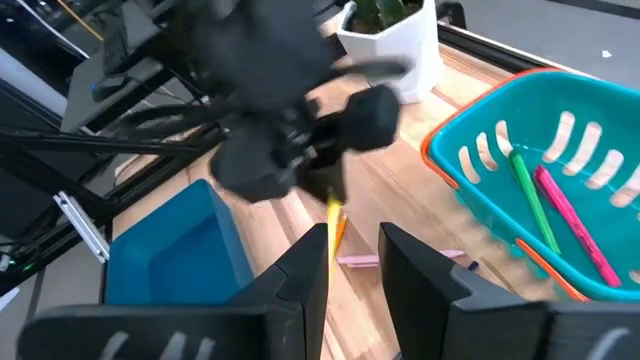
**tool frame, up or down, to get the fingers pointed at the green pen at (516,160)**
down

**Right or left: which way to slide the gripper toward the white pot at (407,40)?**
right

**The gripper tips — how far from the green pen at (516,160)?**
34.4 centimetres

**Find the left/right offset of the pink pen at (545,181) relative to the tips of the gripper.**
right 22.8 centimetres

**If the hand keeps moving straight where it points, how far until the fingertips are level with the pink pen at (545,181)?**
23.3 centimetres

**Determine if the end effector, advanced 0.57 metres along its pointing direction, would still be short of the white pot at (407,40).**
nope

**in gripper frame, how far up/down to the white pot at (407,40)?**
up 7.9 centimetres

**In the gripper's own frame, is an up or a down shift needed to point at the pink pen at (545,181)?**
down

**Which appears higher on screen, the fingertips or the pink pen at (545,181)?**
the pink pen at (545,181)

